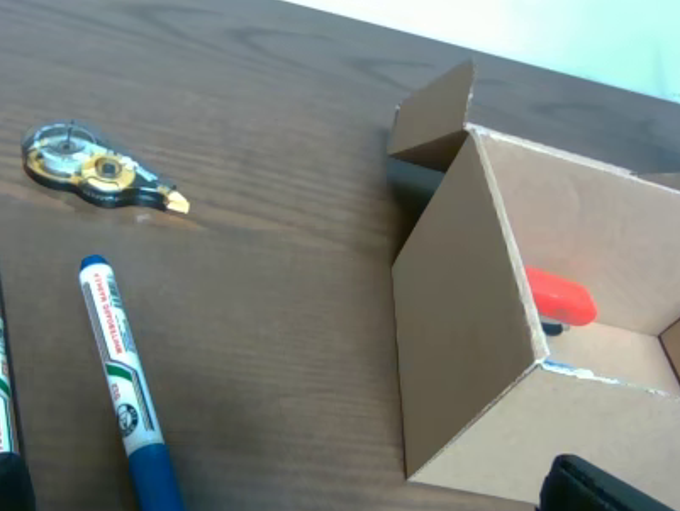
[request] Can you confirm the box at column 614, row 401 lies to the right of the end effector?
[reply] yes
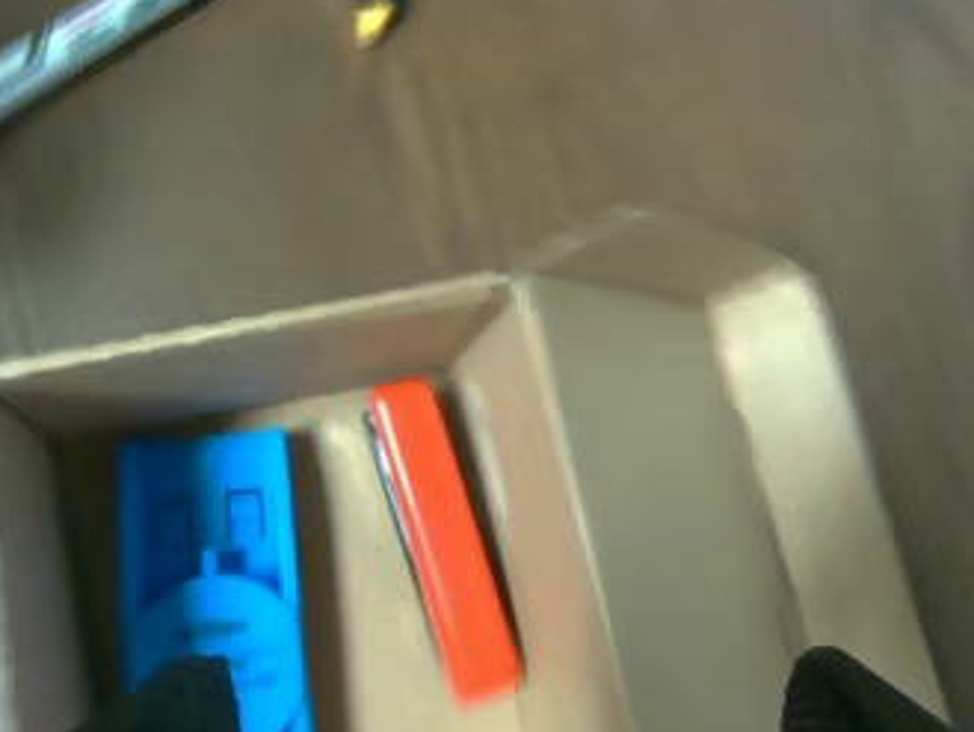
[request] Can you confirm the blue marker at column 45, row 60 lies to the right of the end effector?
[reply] no
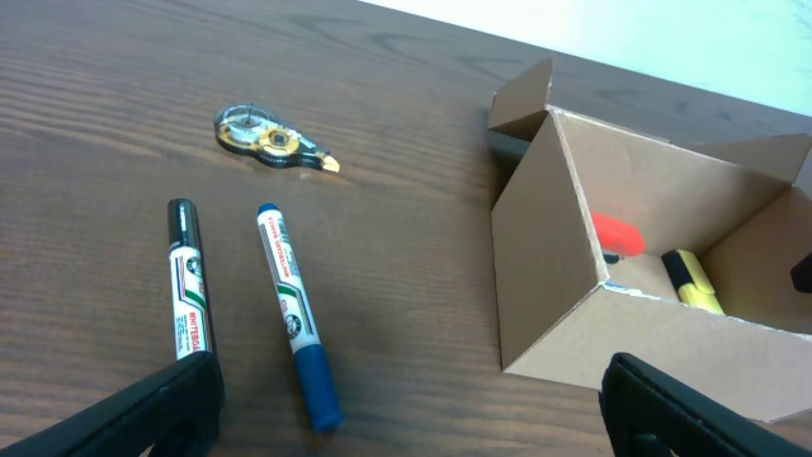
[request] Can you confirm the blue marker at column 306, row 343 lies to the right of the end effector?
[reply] no
